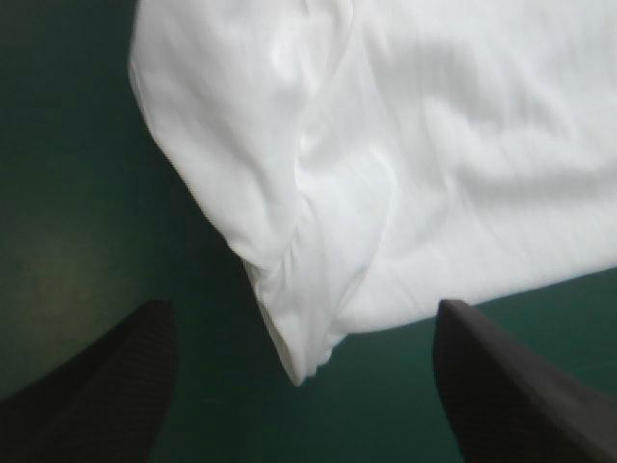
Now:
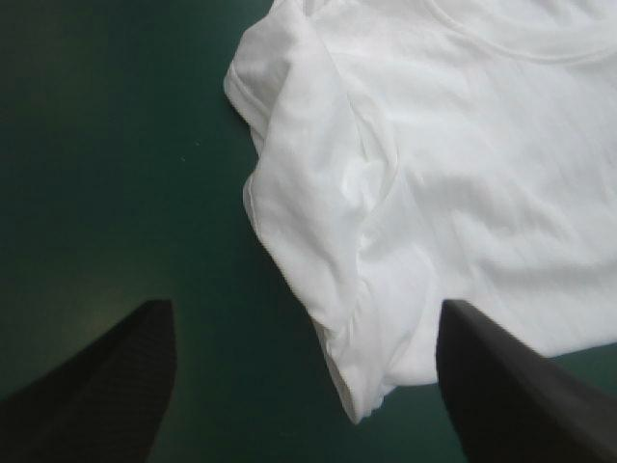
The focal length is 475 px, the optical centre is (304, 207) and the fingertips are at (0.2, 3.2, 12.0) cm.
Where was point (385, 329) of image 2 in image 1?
[332, 263]
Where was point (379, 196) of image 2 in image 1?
[326, 70]
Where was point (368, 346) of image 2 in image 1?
[310, 287]
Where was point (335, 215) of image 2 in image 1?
[261, 99]
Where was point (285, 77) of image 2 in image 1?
out of view
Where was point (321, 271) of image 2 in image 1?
[244, 185]
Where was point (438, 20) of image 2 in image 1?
out of view
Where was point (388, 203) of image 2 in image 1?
[338, 81]
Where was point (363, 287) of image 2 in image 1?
[304, 208]
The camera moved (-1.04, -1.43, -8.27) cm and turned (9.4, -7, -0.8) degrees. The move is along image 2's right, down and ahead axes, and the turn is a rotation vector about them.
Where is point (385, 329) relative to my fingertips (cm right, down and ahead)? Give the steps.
Same point in image 1: (332, 263)
Lens distortion: small
Corrected for the turn = (332, 263) rotated by (-9.4, 7, 0.8) degrees = (392, 347)
Shift in y = 347 − 329 = 18 px
Pixels from centre = 347 − 207 = 140 px
Depth = (focal length × move down − pixels from centre × move ahead) / shift = (475 × (-1.43) − 140 × (-8.27)) / 18 = (-679.25 − (-1157.8)) / 18 = 478.55 / 18 = 26.6 cm
Right of the camera = (x − centre x) × depth / focal length = (385 − 304) × 26.6 / 475 = 4.5 cm
Down from the camera = (y − centre y) × depth / focal length = (329 − 207) × 26.6 / 475 = 6.8 cm
From the fingertips = (right, down, depth) − fingertips = (4.5, 6.8, 26.6) − (0.2, 3.2, 12.0) = (4.3, 3.6, 14.6) cm
If I closed now, would that point be between the fingertips? no
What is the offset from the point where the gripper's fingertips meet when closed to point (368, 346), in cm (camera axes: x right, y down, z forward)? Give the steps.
Same point in image 1: (310, 287)
Lens distortion: small
Corrected for the turn = (310, 287) rotated by (-9.4, 7, 0.8) degrees = (368, 372)
Shift in y = 372 − 346 = 26 px
Pixels from centre = 372 − 207 = 165 px
Depth = (focal length × move down − pixels from centre × move ahead) / shift = (475 × (-1.43) − 165 × (-8.27)) / 26 = (-679.25 − (-1364.55)) / 26 = 685.3 / 26 = 26.4 cm
Right of the camera = (x − centre x) × depth / focal length = (368 − 304) × 26.4 / 475 = 3.6 cm
Down from the camera = (y − centre y) × depth / focal length = (346 − 207) × 26.4 / 475 = 7.7 cm
From the fingertips = (right, down, depth) − fingertips = (3.6, 7.7, 26.4) − (0.2, 3.2, 12.0) = (3.4, 4.5, 14.4) cm
If I closed now, would that point be between the fingertips? no
